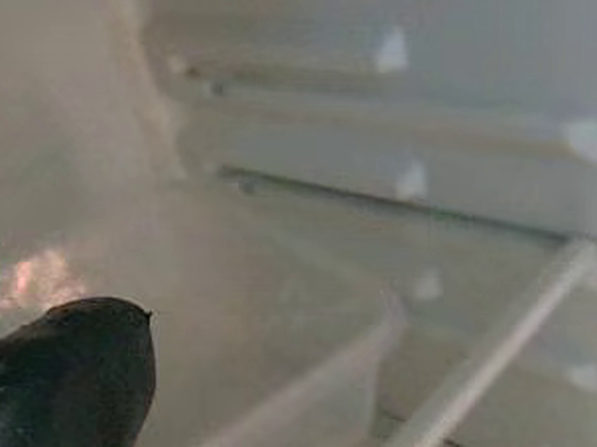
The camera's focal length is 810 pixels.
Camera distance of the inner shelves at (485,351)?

~11.6 inches

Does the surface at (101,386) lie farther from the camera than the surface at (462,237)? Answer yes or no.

No

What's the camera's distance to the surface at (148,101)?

~18.6 inches

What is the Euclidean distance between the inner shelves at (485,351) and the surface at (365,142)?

~5.4 inches

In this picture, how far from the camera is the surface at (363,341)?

~9.8 inches

